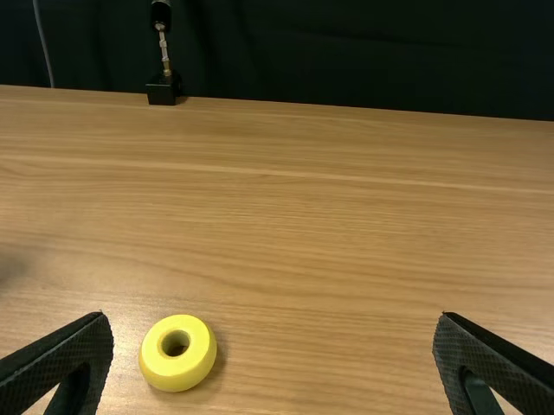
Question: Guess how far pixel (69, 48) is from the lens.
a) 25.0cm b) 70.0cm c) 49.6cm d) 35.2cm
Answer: b

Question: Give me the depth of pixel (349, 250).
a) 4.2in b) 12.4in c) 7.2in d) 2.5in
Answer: b

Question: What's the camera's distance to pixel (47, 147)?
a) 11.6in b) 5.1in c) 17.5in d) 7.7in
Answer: c

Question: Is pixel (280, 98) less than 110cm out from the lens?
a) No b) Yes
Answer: b

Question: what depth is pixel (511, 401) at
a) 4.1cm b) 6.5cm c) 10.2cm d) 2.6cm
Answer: b

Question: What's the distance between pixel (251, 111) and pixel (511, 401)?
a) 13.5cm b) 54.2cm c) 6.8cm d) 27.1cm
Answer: b

